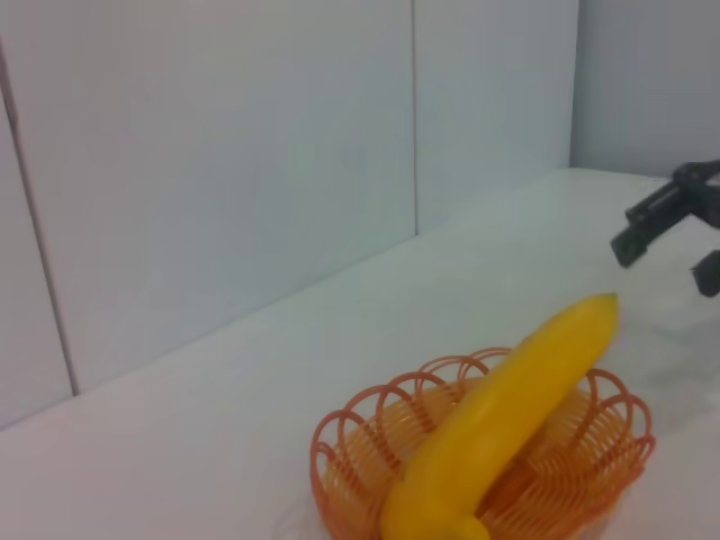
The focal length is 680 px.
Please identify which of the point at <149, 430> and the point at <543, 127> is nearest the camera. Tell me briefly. The point at <149, 430> is closer.
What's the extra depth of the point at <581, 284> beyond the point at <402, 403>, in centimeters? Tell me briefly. The gap is 24.5 centimetres.
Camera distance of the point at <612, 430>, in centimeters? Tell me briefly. The depth is 34.2 centimetres.
